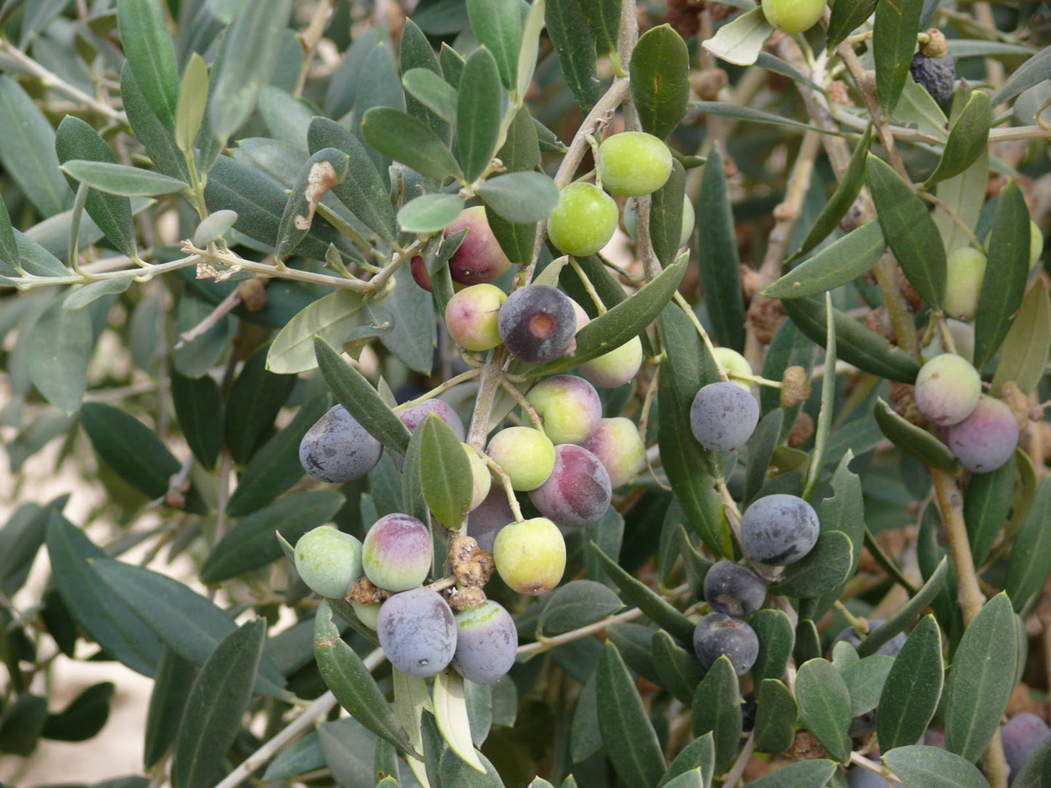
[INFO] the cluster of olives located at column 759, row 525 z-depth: 13.9 inches
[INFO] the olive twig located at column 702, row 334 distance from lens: 14.2 inches
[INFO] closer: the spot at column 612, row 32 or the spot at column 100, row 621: the spot at column 612, row 32
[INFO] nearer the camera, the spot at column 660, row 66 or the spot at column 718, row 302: the spot at column 660, row 66
